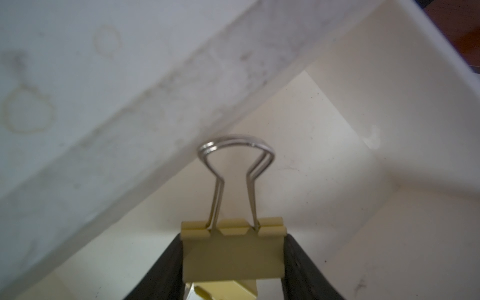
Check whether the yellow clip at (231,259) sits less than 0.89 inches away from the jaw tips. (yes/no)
yes
